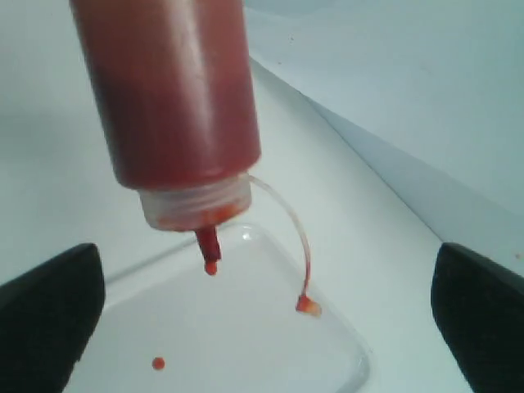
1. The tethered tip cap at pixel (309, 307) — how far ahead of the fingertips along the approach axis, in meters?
About 0.221 m.
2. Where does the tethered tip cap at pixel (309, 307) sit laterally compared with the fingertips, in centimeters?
Right: 4.7 cm.
